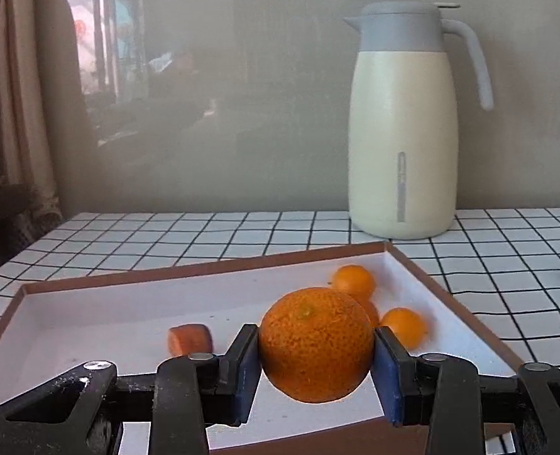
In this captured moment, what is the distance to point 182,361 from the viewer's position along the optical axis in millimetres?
101

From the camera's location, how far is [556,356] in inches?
11.90

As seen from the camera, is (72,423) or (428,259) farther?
(428,259)

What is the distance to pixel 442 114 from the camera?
500 mm

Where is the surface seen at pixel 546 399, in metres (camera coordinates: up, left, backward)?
(-0.033, -0.050, -0.075)

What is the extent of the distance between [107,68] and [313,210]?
389 mm

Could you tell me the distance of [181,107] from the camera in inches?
26.57

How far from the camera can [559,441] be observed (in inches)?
2.39

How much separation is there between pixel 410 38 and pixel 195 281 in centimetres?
33.9

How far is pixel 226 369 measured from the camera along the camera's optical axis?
0.347 ft

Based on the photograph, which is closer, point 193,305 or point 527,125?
point 193,305

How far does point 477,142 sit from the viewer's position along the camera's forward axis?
0.620 m

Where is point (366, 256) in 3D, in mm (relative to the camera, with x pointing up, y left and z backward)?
(-26, -77, -420)

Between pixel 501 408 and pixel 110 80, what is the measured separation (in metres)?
0.720

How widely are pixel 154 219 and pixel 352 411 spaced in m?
0.470

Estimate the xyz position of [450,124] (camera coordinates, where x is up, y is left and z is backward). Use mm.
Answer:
(119, -196, -511)

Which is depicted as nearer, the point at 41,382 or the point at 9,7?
the point at 41,382

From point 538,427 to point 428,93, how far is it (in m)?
0.472

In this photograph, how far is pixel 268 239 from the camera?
0.568m

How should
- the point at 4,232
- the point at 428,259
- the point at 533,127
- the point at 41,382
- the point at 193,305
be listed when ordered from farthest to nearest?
the point at 4,232
the point at 533,127
the point at 428,259
the point at 193,305
the point at 41,382

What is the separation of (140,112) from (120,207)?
0.160 m

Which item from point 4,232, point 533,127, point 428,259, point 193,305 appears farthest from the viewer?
point 4,232

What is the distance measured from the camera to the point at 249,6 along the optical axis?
611 mm
